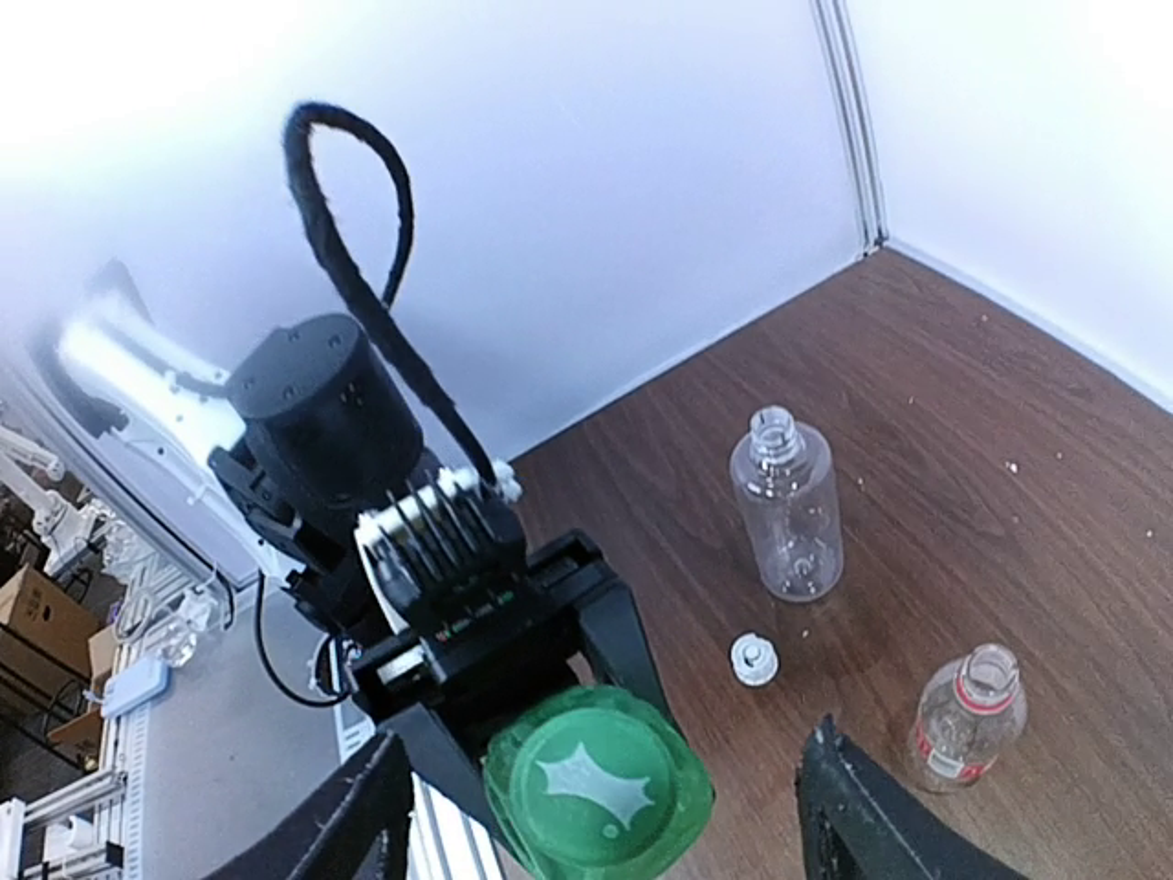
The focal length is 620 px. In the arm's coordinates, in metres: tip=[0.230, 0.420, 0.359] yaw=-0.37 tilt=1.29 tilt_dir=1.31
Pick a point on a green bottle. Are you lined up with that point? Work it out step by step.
Green bottle: pixel (600, 792)
Spot straight below the gripper: (674, 823)
Gap right in the image ≈ -0.013 m
Gap up in the image ≈ 0.006 m
Image right, in the arm's axes = (cos(yaw), sin(yaw)) = (cos(-0.37), sin(-0.37)) = (0.932, -0.362)
Image up, in the arm's axes = (-sin(yaw), cos(yaw)) = (0.362, 0.932)
Move = gap right × image right + gap up × image up = -0.013 × (0.932, -0.362) + 0.006 × (0.362, 0.932) = (-0.010, 0.010) m
Goal = tip + move = (0.230, 0.420) + (-0.010, 0.010) = (0.220, 0.430) m
Distance to move = √((-0.010)² + 0.010²) = 0.014 m
Lined up (within 0.02 m)? 0.014 < 0.02, so yes
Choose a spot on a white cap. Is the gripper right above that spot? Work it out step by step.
White cap: pixel (756, 659)
Spot straight below the gripper: (674, 823)
Gap right in the image ≈ 0.002 m
Gap up in the image ≈ 0.178 m
Image right, in the arm's axes = (cos(yaw), sin(yaw)) = (cos(-0.37), sin(-0.37)) = (0.932, -0.362)
Image up, in the arm's axes = (-sin(yaw), cos(yaw)) = (0.362, 0.932)
Move = gap right × image right + gap up × image up = 0.002 × (0.932, -0.362) + 0.178 × (0.362, 0.932) = (0.066, 0.165) m
Goal = tip + move = (0.230, 0.420) + (0.066, 0.165) = (0.296, 0.585) m
Distance to move = √(0.066² + 0.165²) = 0.178 m
Lined up (within 0.02 m)? 0.178 ≥ 0.02, so no
